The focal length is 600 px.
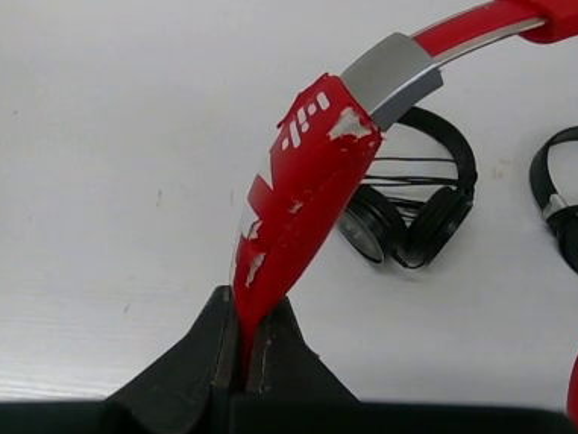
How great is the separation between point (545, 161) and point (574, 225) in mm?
71

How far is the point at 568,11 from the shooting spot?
0.104 m

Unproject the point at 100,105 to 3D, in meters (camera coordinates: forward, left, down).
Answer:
(0.554, 0.175, -0.103)

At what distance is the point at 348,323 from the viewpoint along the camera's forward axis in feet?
1.677

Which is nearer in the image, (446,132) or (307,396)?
(307,396)

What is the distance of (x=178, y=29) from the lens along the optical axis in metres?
0.602

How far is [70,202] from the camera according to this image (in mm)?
513

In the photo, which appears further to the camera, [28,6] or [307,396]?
[28,6]

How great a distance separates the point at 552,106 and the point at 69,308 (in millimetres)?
523

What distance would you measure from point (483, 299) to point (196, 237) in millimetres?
263

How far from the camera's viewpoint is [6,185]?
0.509 meters

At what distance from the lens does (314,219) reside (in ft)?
0.371

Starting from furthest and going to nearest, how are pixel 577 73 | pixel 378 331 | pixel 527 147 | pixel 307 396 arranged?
pixel 577 73
pixel 527 147
pixel 378 331
pixel 307 396

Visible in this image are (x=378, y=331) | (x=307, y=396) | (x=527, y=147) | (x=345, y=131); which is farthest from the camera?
(x=527, y=147)

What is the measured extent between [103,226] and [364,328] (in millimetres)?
241

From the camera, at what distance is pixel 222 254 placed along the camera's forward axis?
51.7 cm

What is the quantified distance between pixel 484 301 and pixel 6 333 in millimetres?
408

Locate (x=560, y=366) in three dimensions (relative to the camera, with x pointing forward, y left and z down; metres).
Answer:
(0.526, -0.241, 0.133)

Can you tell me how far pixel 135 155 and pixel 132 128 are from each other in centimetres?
2.8

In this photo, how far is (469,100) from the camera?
0.624 meters

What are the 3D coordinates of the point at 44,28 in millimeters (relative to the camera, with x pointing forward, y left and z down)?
(577, 237, -183)

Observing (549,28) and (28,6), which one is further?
(28,6)

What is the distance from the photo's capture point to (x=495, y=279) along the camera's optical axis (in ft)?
1.801
